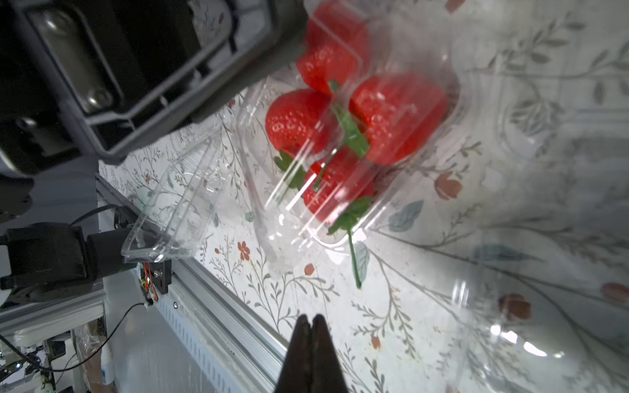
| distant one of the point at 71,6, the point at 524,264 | The point at 524,264 |
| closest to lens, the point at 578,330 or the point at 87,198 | The point at 578,330 |
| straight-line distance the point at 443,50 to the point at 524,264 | 9.7 cm |
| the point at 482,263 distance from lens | 11.5 cm |
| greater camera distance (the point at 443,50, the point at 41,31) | The point at 443,50 |
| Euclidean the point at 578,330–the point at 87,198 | 79.7 cm |
